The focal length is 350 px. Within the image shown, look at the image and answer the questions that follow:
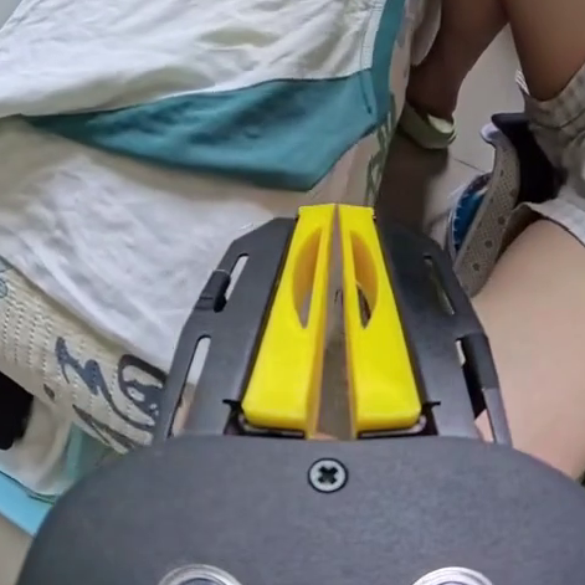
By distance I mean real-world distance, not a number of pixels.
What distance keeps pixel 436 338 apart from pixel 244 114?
0.179 meters

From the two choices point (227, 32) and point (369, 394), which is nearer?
point (369, 394)

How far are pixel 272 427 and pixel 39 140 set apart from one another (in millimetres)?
250

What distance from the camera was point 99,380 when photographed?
0.207 metres

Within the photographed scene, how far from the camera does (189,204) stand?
20.1 cm

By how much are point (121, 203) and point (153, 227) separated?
0.028 m

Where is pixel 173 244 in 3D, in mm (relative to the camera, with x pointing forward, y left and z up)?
(202, 71, 26)

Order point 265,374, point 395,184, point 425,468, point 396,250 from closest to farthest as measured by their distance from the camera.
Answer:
1. point 425,468
2. point 265,374
3. point 396,250
4. point 395,184

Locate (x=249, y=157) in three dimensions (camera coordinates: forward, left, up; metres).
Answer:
(0.193, 0.027, 0.078)

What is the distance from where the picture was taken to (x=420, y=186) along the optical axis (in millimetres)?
686

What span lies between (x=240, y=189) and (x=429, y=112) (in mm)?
582

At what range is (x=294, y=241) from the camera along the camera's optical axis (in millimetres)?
104

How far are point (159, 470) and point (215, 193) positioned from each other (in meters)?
0.173

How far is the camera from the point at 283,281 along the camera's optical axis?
0.093 m

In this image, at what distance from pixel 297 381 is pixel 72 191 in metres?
0.207

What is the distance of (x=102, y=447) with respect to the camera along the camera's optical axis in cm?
23.1

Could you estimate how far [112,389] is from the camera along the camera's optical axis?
0.207m

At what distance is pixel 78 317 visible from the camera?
20.4 cm

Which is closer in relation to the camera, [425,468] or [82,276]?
[425,468]

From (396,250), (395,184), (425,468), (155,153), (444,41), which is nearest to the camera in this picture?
(425,468)

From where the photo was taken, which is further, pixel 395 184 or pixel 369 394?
pixel 395 184

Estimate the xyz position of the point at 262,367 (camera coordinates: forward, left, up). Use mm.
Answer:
(76, 7, -16)

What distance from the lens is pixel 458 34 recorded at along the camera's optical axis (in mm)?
391
